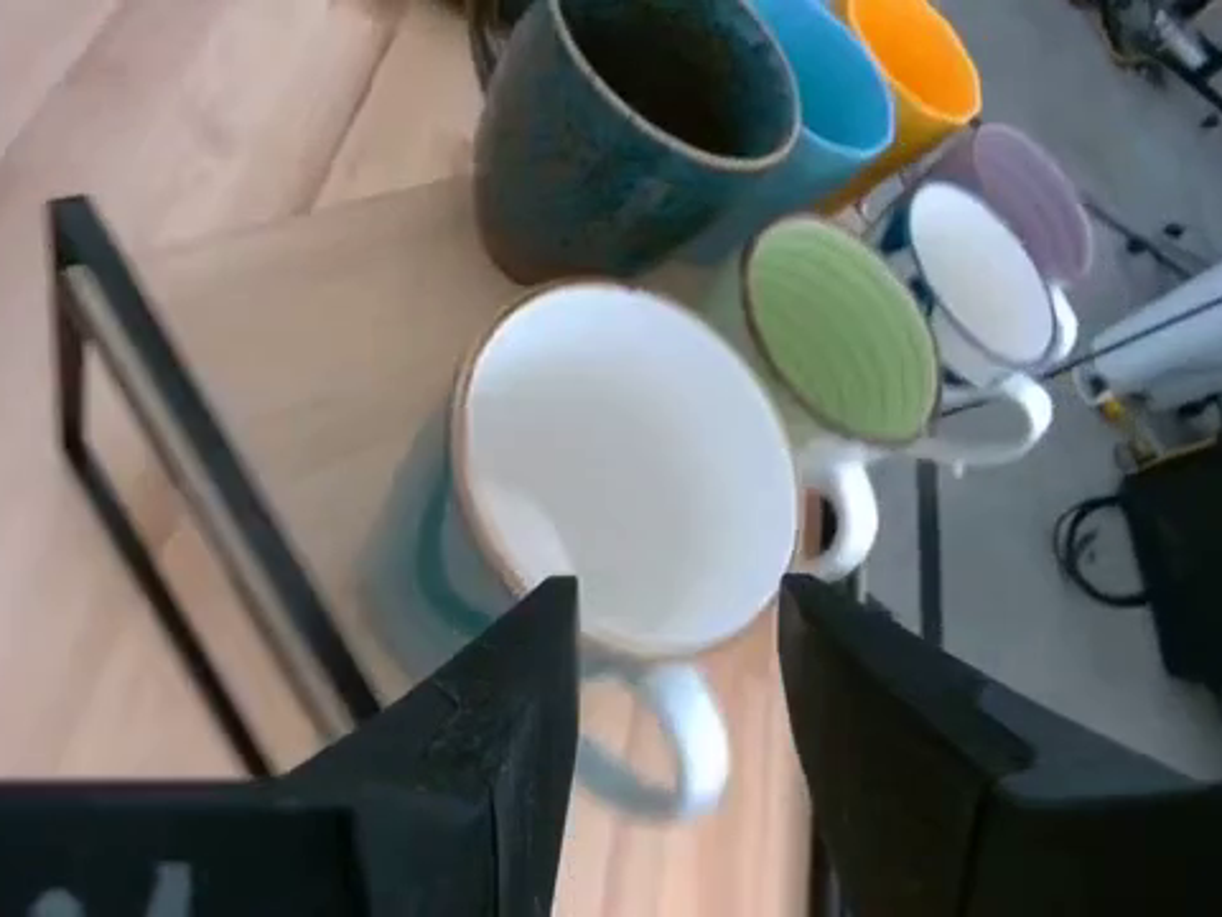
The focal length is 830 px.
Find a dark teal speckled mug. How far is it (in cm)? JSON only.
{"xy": [658, 87], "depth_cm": 31.9}
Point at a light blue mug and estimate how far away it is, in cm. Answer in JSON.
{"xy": [846, 98], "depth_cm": 37.3}
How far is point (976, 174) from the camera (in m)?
0.366
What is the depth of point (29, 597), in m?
0.347
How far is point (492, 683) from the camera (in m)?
0.073
